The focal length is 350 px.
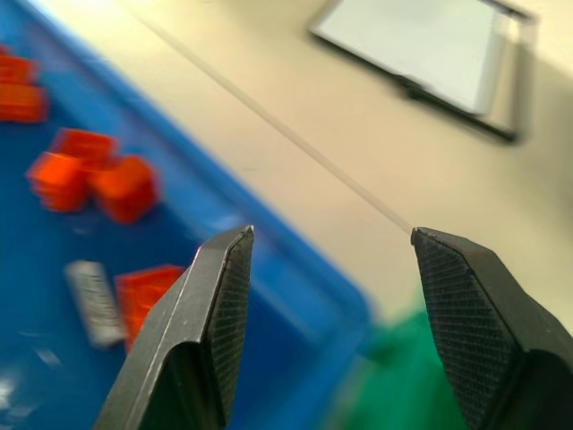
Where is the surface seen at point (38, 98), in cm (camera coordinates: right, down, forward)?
(-16.4, -7.8, 23.4)

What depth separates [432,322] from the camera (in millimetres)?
89

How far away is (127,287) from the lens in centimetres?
18.1

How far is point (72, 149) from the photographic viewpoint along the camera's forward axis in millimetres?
213

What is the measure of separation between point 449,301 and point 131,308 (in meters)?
0.153

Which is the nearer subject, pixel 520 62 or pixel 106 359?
pixel 106 359

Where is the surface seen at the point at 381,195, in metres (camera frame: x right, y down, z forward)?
(0.082, -0.015, 0.289)

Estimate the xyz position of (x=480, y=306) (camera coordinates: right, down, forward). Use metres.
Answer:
(0.038, 0.018, 0.066)

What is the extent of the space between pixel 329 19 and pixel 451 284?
0.390 m

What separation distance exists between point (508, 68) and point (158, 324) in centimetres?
51.5

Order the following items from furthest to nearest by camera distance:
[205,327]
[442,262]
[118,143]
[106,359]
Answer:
1. [118,143]
2. [106,359]
3. [442,262]
4. [205,327]

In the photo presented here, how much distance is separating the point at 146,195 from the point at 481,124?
334 millimetres

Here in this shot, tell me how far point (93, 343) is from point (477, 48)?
1.642 ft

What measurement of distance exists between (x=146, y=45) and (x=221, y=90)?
0.080m

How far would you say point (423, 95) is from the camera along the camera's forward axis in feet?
1.173

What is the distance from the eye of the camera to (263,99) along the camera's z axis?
12.41 inches

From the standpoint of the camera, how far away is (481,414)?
0.215ft

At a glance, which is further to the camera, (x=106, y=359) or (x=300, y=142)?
(x=300, y=142)

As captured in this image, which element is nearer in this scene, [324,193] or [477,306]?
[477,306]

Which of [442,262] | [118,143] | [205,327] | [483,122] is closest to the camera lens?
[205,327]

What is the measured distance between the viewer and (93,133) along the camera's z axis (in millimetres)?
237

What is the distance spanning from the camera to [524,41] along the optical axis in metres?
0.474

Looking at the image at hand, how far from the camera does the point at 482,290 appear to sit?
0.067 metres
